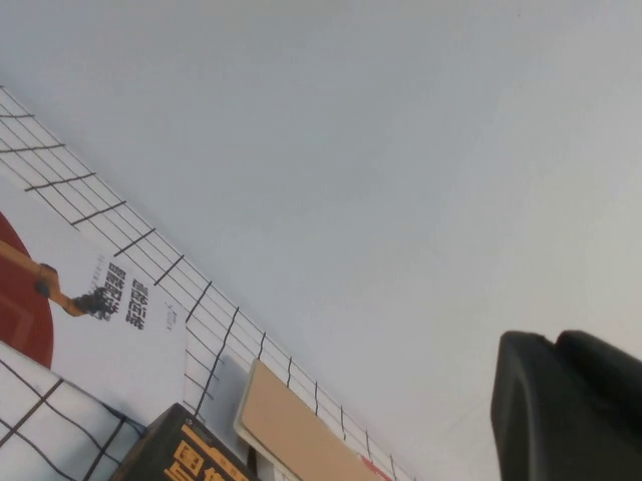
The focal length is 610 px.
The z-distance from the camera to point <474, 458> is 84 cm.
Comparing how far point <217, 419> and point <37, 338> are from the camera, the nearer is point <37, 338>.
The distance between the camera and point <488, 20> comes out to 71 cm.
Looking through the camera, point <394, 451> is about 84 cm away.
In camera coordinates, point <313, 59> has a depth of 73 cm.
The estimated distance from point <488, 20> to point <474, 458> is 57 cm.
